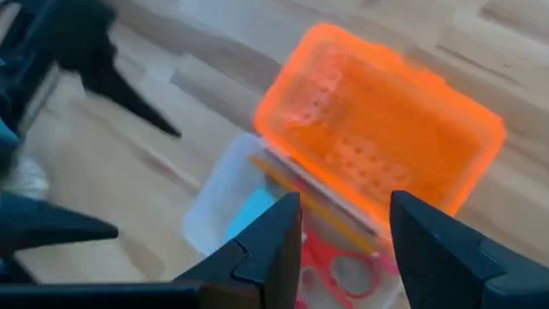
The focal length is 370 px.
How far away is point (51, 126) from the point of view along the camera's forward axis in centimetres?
55.1

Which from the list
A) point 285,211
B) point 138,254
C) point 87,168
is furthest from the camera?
point 87,168

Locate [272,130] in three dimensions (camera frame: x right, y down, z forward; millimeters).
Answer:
(-1, -26, 407)

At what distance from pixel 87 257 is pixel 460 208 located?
0.447 m

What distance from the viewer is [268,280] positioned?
6.2cm

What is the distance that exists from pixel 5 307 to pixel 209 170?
401mm

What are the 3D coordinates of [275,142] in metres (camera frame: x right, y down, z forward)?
(0.002, -0.014, 0.401)

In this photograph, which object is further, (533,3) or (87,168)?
(87,168)

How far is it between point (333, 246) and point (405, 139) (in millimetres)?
128

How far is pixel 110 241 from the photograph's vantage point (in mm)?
483

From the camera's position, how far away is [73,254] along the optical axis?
0.503 meters

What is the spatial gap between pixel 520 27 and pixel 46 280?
0.633 metres

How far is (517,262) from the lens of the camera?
0.200 ft

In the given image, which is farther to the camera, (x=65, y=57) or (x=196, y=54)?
(x=196, y=54)

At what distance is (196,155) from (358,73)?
0.694 feet

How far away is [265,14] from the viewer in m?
0.436

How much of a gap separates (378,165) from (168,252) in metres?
0.262

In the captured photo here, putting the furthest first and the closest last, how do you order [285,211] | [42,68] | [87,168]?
[87,168] > [42,68] > [285,211]

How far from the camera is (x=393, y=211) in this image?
99 millimetres

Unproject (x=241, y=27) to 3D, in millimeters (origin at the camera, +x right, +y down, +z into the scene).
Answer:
(-39, -154, 448)

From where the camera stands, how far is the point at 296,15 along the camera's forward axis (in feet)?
1.375

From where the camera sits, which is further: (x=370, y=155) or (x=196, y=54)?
(x=196, y=54)

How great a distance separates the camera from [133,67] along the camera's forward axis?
1.666 feet
